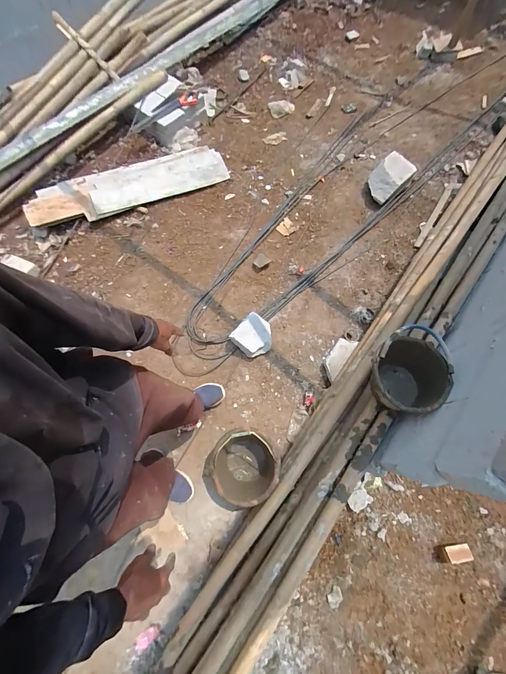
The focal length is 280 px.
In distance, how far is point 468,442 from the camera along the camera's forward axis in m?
0.73

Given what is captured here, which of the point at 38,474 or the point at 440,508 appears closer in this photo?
the point at 38,474

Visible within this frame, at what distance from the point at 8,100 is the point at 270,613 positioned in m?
2.79

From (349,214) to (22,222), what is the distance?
1940 mm

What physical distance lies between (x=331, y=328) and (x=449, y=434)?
805 millimetres

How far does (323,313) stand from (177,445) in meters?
1.02

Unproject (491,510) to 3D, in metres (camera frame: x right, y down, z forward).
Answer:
(1.035, 0.755, 1.232)

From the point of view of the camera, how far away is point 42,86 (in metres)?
1.62

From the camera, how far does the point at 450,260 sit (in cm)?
139.4

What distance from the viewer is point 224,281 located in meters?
1.62

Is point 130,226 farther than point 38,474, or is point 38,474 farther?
point 130,226

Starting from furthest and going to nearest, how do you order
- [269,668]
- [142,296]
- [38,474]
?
[142,296]
[269,668]
[38,474]

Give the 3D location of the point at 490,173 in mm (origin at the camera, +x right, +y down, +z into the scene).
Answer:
(1398, -960, 1666)

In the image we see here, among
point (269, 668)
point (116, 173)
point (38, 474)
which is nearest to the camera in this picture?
point (38, 474)

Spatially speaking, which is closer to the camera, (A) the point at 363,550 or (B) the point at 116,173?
(A) the point at 363,550

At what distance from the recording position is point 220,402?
4.625ft

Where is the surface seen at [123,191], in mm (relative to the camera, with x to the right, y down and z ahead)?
(-776, -876, 1702)

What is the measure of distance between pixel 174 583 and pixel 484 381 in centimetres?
136.1

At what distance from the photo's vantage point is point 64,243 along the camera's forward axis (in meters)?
1.66

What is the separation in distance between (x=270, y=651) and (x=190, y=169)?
2.46 m

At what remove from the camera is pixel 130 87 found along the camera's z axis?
1.82m

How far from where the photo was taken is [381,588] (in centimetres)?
116.3

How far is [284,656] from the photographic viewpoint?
109.7cm
